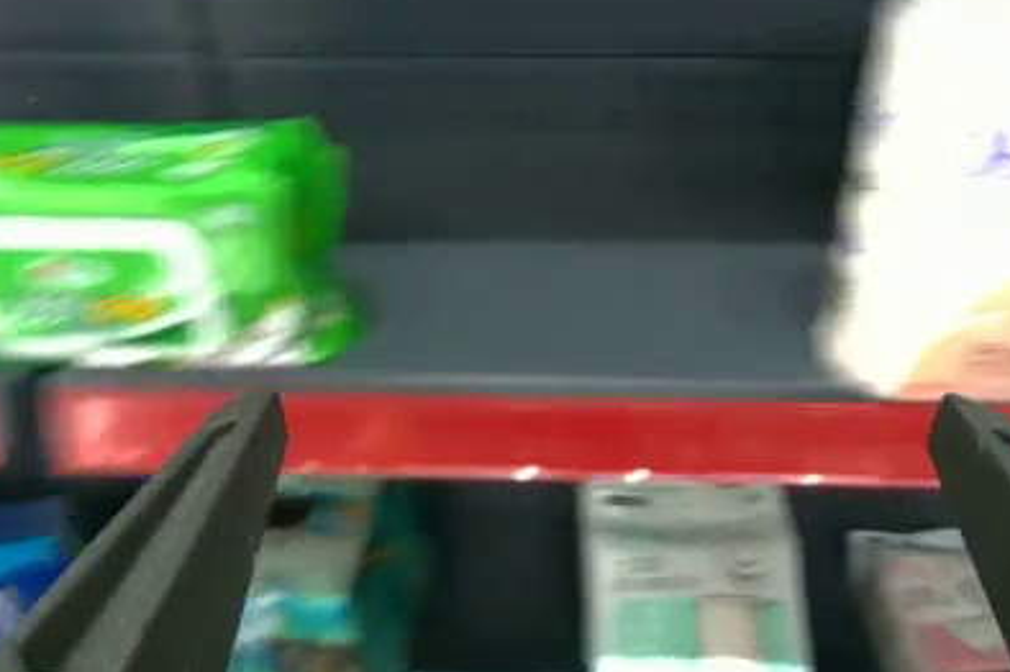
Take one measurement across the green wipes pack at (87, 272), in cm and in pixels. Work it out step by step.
Physical span ≈ 10.8 cm
Opposite edges: (87, 362), (89, 124)
Span in pixels = √((89 - 87)² + (362 - 124)²) = 238 px
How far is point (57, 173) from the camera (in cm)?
35.4
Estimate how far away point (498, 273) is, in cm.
47.0
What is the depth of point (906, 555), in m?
0.782
